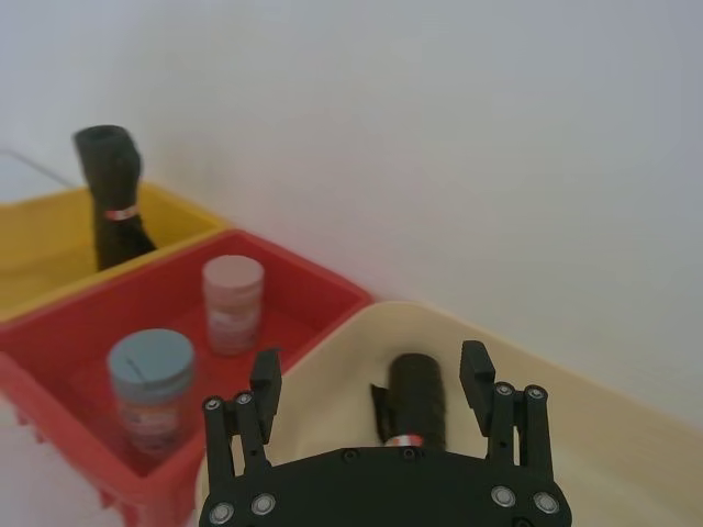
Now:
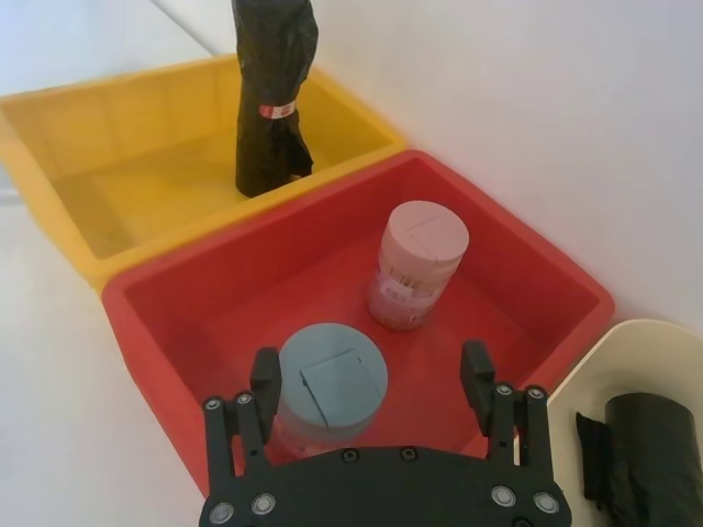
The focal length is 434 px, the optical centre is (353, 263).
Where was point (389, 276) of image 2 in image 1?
[212, 310]
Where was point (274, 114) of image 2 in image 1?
[117, 216]
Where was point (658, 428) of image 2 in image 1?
[410, 372]
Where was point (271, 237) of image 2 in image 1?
[119, 297]
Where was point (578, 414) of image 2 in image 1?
[372, 385]
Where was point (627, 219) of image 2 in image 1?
[364, 243]
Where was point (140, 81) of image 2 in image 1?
[7, 209]
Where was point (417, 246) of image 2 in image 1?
[224, 281]
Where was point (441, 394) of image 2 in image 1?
hidden
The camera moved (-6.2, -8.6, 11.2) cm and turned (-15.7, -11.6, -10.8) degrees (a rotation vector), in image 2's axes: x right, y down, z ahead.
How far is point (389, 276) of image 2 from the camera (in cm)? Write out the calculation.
In image 1: (212, 310)
Lens distortion: small
Without the rotation = (212, 310) rotated by (15.7, 11.6, 10.8) degrees = (308, 173)
Disparity in y = 173 − 276 = -103 px
Pixels from centre = 173 − 263 = -90 px
Depth = (focal length × move down − pixels from centre × move ahead) ÷ disparity = (434 × (-8.6) − (-90) × 11.2) ÷ (-103) = (-3732.4 − (-1008)) ÷ (-103) = -2724.4 ÷ (-103) = 26.5 cm
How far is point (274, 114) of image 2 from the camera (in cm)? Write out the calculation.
In image 1: (117, 216)
Lens distortion: small
Without the rotation = (117, 216) rotated by (15.7, 11.6, 10.8) degrees = (231, 62)
Disparity in y = 62 − 114 = -52 px
Pixels from centre = 62 − 263 = -201 px
Depth = (focal length × move down − pixels from centre × move ahead) ÷ disparity = (434 × (-8.6) − (-201) × 11.2) ÷ (-52) = (-3732.4 − (-2251.2)) ÷ (-52) = -1481.2 ÷ (-52) = 28.5 cm
